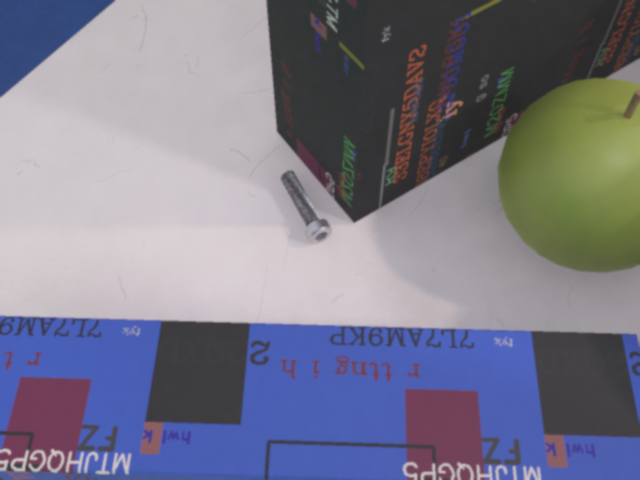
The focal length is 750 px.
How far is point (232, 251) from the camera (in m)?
0.272
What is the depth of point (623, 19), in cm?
28.5
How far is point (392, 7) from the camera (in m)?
0.198
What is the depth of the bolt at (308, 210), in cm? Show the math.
True size: about 3.1 cm
Opposite edges: (288, 170), (323, 240)
Apparent size = sqrt((323 - 288)^2 + (240 - 170)^2) = 78 px
Depth = focal length * true size / apparent size = 750 * 3.1 / 78 = 29.8 cm
